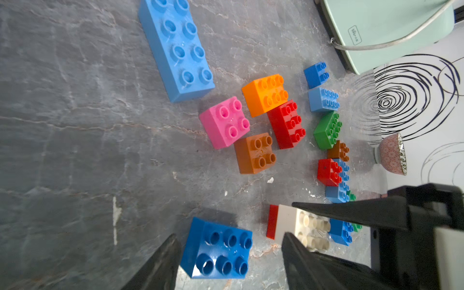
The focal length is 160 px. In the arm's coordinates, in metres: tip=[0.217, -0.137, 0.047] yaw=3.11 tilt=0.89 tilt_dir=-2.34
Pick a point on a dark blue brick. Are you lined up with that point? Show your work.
Dark blue brick: at (218, 248)
Where the gripper would land if lowered vertically: (212, 229)
Error right in the picture ≈ 0.005 m
Error up in the picture ≈ -0.013 m
Picture right, in the arm's axes = (cos(yaw), sin(yaw)) = (cos(3.11), sin(3.11)) = (-1.000, 0.032)
Picture up, in the arm's axes = (-sin(yaw), cos(yaw)) = (-0.032, -1.000)
Move = error right × picture right + error up × picture up = 0.005 × (-1.000, 0.032) + (-0.013) × (-0.032, -1.000) = (-0.005, 0.013) m
Target = tip + move = (0.217, -0.137) + (-0.005, 0.013) = (0.212, -0.124) m
Length of the move = √((-0.005)² + 0.013²) = 0.014 m
Lined up (within 0.02 m)? 0.014 < 0.02, so yes
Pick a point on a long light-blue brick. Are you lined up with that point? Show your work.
Long light-blue brick: at (175, 47)
Where the gripper would land if lowered vertically: (212, 229)
Error right in the picture ≈ -0.030 m
Error up in the picture ≈ 0.112 m
Picture right, in the arm's axes = (cos(yaw), sin(yaw)) = (cos(3.11), sin(3.11)) = (-1.000, 0.032)
Picture up, in the arm's axes = (-sin(yaw), cos(yaw)) = (-0.032, -1.000)
Move = error right × picture right + error up × picture up = -0.030 × (-1.000, 0.032) + 0.112 × (-0.032, -1.000) = (0.026, -0.113) m
Target = tip + move = (0.217, -0.137) + (0.026, -0.113) = (0.243, -0.250) m
Length of the move = √(0.026² + (-0.113)²) = 0.116 m
Lined up (within 0.02 m)? 0.116 ≥ 0.02, so no
